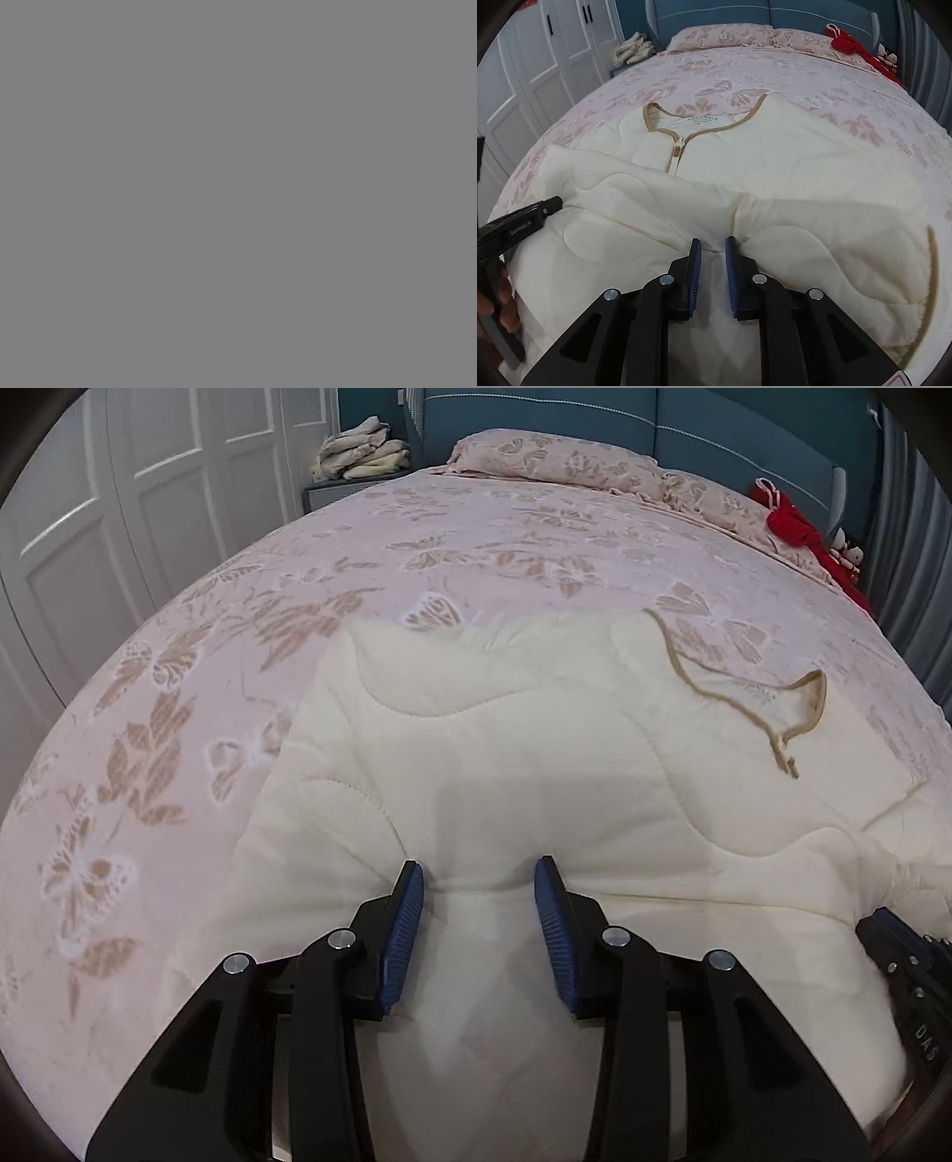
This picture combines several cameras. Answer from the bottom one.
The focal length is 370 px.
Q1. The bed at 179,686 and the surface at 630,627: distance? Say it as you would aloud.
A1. thirty-two centimetres

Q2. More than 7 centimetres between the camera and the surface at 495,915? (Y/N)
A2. Y

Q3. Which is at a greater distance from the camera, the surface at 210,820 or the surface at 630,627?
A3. the surface at 630,627

